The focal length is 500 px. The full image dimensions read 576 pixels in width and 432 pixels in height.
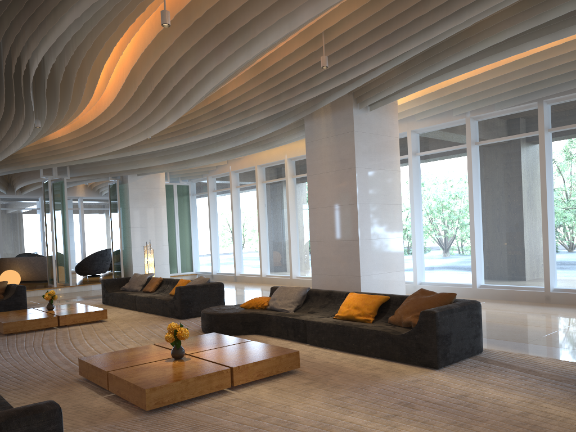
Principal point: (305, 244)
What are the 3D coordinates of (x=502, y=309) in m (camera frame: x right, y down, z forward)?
(3.26, 1.07, 8.24)

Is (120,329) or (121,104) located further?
(121,104)

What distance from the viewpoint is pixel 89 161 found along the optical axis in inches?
504

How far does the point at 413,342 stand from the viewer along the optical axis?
4967 mm

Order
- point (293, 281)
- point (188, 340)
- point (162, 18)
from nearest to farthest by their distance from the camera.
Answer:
point (162, 18)
point (188, 340)
point (293, 281)

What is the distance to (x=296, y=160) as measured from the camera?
13733 mm

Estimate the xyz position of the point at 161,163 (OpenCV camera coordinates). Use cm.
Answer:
(-396, -222, 1370)

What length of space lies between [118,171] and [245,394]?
12.9m

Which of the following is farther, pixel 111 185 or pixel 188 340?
pixel 111 185

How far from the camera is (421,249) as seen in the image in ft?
35.4

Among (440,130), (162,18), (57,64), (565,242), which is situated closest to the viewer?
(162,18)

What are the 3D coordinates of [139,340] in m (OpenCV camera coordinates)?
(-2.31, 1.34, 6.96)

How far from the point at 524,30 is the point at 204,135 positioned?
22.1 ft

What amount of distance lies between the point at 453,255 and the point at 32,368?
7755 millimetres

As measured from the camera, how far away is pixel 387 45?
6.01 metres

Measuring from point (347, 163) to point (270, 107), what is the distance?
1.67 metres

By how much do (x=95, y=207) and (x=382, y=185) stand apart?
17.3 m

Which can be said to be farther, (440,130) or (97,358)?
(440,130)

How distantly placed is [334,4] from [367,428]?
415 cm

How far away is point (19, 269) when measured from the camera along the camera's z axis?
16.4 metres

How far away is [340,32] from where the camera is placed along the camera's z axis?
617cm

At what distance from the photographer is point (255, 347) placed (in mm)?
5210

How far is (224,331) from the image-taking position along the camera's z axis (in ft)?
22.9
